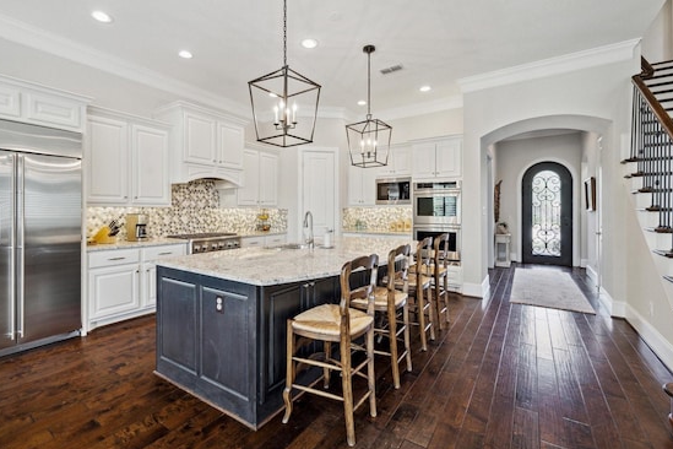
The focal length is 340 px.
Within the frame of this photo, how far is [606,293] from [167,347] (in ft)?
18.2

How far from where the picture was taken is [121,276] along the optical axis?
3750 millimetres

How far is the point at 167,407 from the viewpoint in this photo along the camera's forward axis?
2.25 metres

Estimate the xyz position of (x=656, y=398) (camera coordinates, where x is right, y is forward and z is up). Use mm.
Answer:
(2236, 2553, -1212)

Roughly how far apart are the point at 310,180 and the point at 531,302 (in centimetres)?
402

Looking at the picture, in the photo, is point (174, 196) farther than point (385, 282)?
Yes

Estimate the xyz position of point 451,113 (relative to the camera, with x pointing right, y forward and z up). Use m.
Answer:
(2.02, 6.01, 1.97)

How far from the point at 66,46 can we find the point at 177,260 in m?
3.20

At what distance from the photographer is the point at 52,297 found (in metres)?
3.17

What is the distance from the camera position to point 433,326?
3.55 m

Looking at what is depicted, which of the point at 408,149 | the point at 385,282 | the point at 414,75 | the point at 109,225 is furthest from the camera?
the point at 408,149

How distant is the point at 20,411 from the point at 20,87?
2.74 metres

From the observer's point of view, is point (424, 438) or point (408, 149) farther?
point (408, 149)

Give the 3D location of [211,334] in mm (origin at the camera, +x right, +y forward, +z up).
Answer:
(-862, 2277, -748)

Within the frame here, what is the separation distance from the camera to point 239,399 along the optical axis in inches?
84.4

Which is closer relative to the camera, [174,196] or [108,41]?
[108,41]

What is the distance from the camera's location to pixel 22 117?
2923 mm

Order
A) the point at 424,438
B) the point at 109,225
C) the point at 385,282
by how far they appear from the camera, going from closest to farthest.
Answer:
the point at 424,438, the point at 385,282, the point at 109,225

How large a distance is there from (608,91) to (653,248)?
240cm

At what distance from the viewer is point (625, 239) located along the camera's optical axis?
4.35m

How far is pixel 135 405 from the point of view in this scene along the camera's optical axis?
2.26 metres

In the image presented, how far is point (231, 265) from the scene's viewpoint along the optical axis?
238 cm

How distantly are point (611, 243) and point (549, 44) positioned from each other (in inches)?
105
